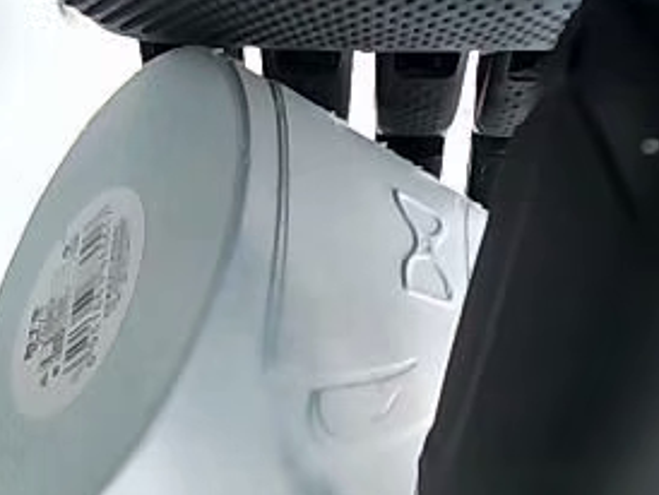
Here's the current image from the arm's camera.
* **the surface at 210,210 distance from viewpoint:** 8 cm
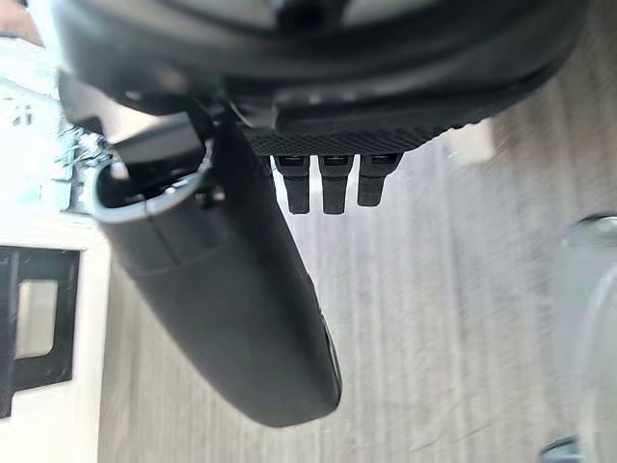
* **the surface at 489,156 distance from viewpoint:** 55 cm
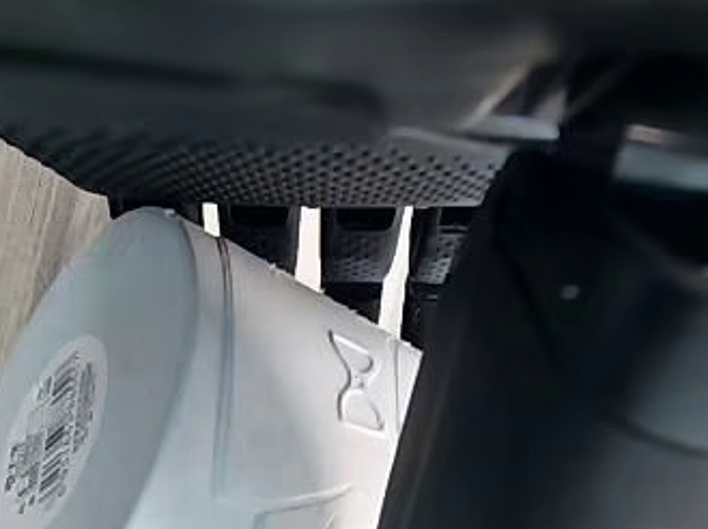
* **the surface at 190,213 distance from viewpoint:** 11 cm
